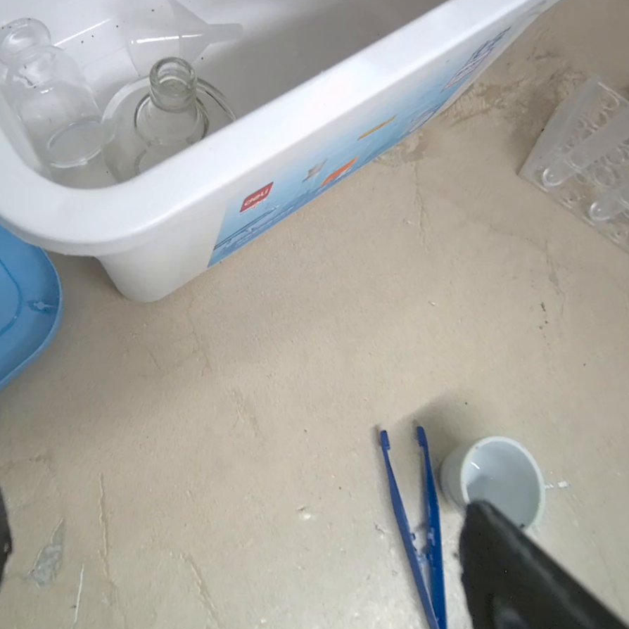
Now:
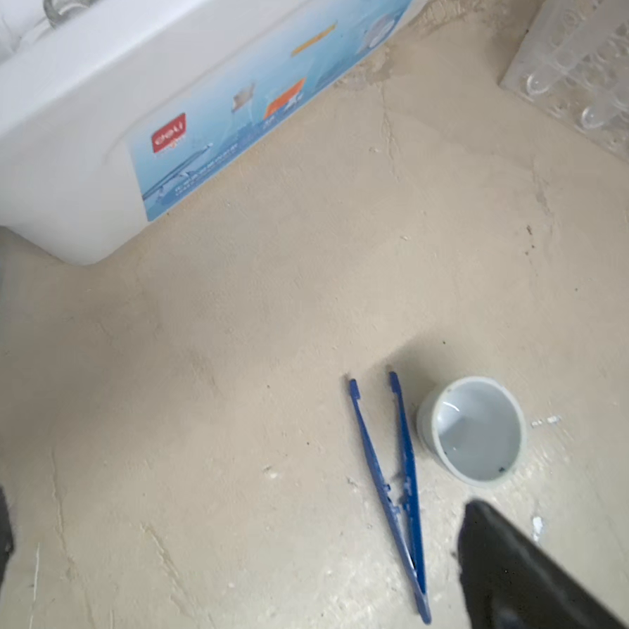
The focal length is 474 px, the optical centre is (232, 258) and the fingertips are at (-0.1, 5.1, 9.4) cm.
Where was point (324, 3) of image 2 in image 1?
[395, 103]
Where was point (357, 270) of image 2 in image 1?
[389, 329]
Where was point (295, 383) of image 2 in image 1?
[330, 429]
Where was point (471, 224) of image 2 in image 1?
[491, 296]
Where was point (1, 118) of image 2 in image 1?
[178, 200]
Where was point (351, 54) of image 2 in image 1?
[395, 137]
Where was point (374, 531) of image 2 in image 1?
[399, 577]
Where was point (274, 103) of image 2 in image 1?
[331, 175]
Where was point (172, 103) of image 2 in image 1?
[271, 175]
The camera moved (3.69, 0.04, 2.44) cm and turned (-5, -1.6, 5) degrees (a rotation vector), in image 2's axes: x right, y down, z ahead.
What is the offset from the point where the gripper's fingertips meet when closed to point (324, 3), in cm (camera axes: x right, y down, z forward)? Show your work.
Match in image 1: (395, 103)
Lens distortion: small
Without the rotation = (395, 103) rotated by (5, 1.6, -5) degrees = (399, 39)
Shift in x = 399 - 324 = 75 px
Pixels from centre = 399 - 232 = 167 px
Depth = (focal length * move right - pixels from centre * move ahead) / shift = (474 * 3.69 - 167 * 2.44) / 75 = (1749.06 - 407.48) / 75 = 1341.58 / 75 = 17.9 cm
Right of the camera: about 3.5 cm
Down from the camera: about -9.0 cm
From the fingertips = (right, down, depth) - fingertips = (3.5, -9.0, 17.9) - (-0.1, 5.1, 9.4) = (3.6, -14.1, 8.5) cm
Between the fingers? no
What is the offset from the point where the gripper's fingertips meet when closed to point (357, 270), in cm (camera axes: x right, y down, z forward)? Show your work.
Match in image 1: (389, 329)
Lens distortion: small
Without the rotation = (389, 329) rotated by (5, 1.6, -5) degrees = (406, 273)
Shift in x = 406 - 357 = 49 px
Pixels from centre = 406 - 232 = 174 px
Depth = (focal length * move right - pixels from centre * move ahead) / shift = (474 * 3.69 - 174 * 2.44) / 49 = (1749.06 - 424.56) / 49 = 1324.5 / 49 = 27.0 cm
Right of the camera = (x - centre x) * depth / focal length = (357 - 232) * 27.0 / 474 = 7.1 cm
Down from the camera = (y - centre y) * depth / focal length = (270 - 258) * 27.0 / 474 = 0.7 cm
From the fingertips = (right, down, depth) - fingertips = (7.1, 0.7, 27.0) - (-0.1, 5.1, 9.4) = (7.2, -4.4, 17.6) cm
Between the fingers? no
